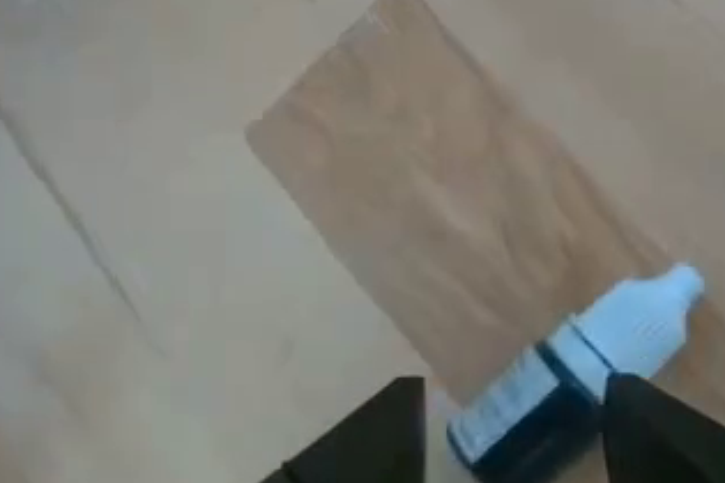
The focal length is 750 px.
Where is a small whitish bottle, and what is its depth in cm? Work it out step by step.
Pixel: (525, 428)
Opposite edges: (477, 475), (692, 268)
Size in pixels = √((692 - 477)² + (475 - 268)²) = 298 px
Real size ≈ 5.1 cm
Depth = focal length · real size / size in pixels = 750 · 5.1 / 298 = 12.8 cm
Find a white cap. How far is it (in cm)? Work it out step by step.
Pixel: (634, 323)
Opposite edges: (619, 283), (682, 346)
Size in pixels = √((682 - 619)² + (346 - 283)²) = 89 px
Real size ≈ 1.5 cm
Depth = focal length · real size / size in pixels = 750 · 1.5 / 89 = 12.6 cm
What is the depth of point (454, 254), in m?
0.143
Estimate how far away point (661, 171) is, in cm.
13.4
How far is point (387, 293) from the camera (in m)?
0.146
